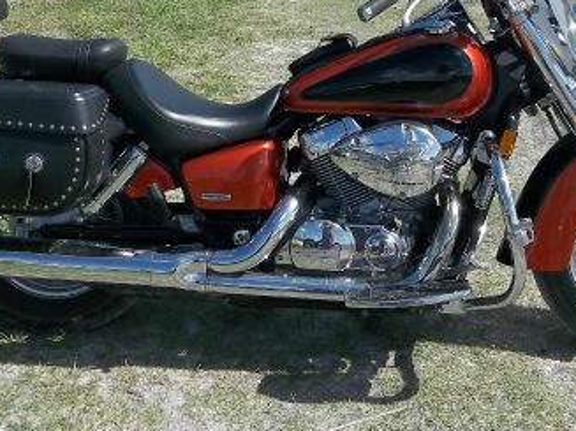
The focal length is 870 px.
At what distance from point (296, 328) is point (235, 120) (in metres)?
0.87

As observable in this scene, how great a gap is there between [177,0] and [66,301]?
4.93 meters

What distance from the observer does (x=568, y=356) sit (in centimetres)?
311

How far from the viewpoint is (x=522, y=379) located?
2.99 m

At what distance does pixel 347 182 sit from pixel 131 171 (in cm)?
71

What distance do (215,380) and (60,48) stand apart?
123 cm

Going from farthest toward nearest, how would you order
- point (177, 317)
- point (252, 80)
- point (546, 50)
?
point (252, 80)
point (177, 317)
point (546, 50)

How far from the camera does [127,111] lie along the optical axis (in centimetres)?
283

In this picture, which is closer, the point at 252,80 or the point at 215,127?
the point at 215,127

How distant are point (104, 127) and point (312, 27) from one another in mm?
4282

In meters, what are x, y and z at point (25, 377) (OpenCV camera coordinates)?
(-0.89, 0.55, 3.02)

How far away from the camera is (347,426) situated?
2.80 meters

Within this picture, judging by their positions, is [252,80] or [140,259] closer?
[140,259]

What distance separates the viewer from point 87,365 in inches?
121

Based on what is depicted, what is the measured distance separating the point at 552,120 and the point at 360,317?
3.32 feet

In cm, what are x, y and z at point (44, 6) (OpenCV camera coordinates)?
(-212, -183, 753)

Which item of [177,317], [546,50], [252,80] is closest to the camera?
[546,50]

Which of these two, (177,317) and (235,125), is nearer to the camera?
(235,125)

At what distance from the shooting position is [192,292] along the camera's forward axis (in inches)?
116

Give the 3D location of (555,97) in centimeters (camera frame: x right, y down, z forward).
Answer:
(85, -38, 275)

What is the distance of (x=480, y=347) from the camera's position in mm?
3167

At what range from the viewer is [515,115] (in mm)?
2763

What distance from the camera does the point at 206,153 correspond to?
2832 mm
